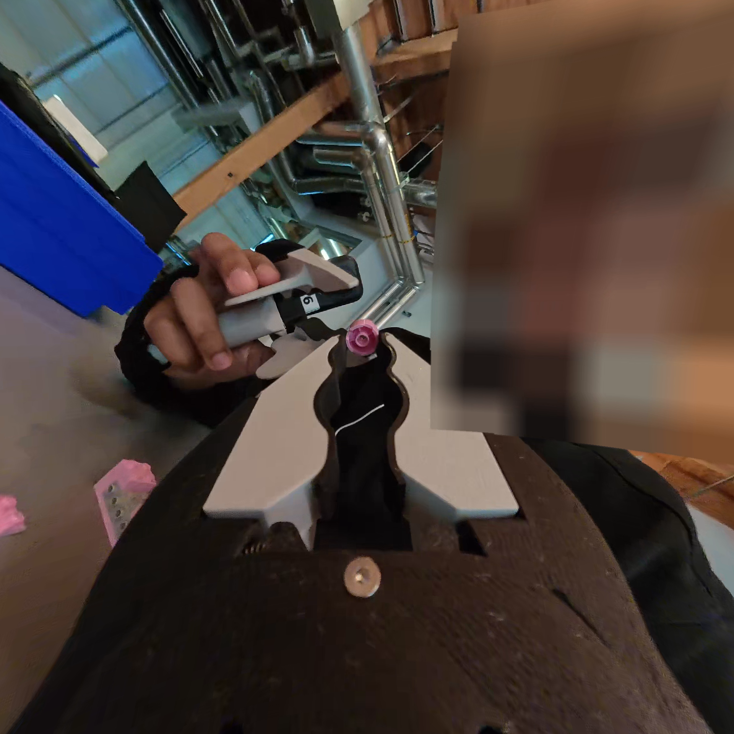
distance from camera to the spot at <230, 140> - 4.74 m
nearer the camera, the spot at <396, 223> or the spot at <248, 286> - the spot at <248, 286>
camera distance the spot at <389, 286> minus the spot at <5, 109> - 3.24 m
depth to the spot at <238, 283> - 0.17 m
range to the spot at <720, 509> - 3.14 m
